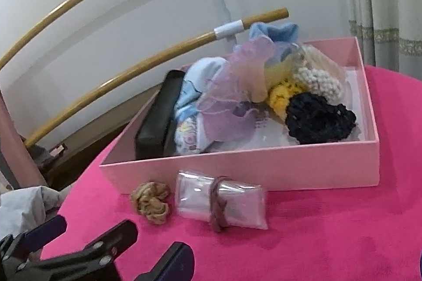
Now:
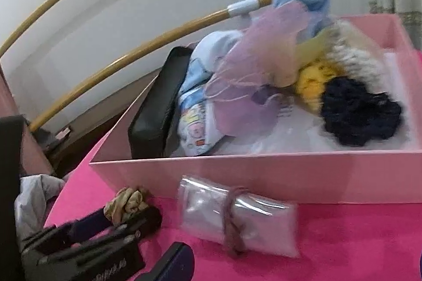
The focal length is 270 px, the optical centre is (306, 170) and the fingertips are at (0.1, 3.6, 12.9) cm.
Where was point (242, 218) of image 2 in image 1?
[225, 197]
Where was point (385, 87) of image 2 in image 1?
[343, 99]
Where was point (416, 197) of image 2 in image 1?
[361, 182]
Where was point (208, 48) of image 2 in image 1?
[198, 72]
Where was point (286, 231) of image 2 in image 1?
[259, 209]
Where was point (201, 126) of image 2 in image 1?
[193, 134]
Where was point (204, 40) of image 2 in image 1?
[194, 65]
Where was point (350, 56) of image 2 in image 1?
[312, 75]
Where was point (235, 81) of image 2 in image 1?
[219, 98]
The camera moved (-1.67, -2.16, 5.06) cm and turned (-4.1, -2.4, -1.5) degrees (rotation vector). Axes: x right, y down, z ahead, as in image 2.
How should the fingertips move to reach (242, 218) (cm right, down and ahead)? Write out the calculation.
Match in image 1: (225, 197)
Lens distortion: small
With the camera's turn undone = (225, 197) rotated by (4.1, 2.4, 1.5) degrees = (237, 175)
Shift in y = 175 - 218 = -43 px
Pixels from centre = 175 - 170 = 5 px
Depth = (focal length × move down - pixels from centre × move ahead) / shift = (270 × (-2.16) - 5 × 5.06) / (-43) = (-583.2 - 25.3) / (-43) = -608.5 / (-43) = 14.2 cm
Right of the camera ≈ -3.5 cm
Down from the camera ≈ 2.6 cm
From the fingertips = (right, down, depth) - fingertips = (-3.5, 2.6, 14.2) - (0.1, 3.6, 12.9) = (-3.6, -1.0, 1.3) cm
Would closing now pinch that exact spot? maybe
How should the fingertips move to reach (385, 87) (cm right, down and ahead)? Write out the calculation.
Match in image 1: (343, 99)
Lens distortion: too large to triangulate
Depth ≈ 23.9 cm
Right of the camera ≈ 7.5 cm
Down from the camera ≈ -7.9 cm
From the fingertips = (right, down, depth) - fingertips = (7.5, -7.9, 23.9) - (0.1, 3.6, 12.9) = (7.4, -11.5, 11.0) cm
Would closing now pinch that exact spot? no
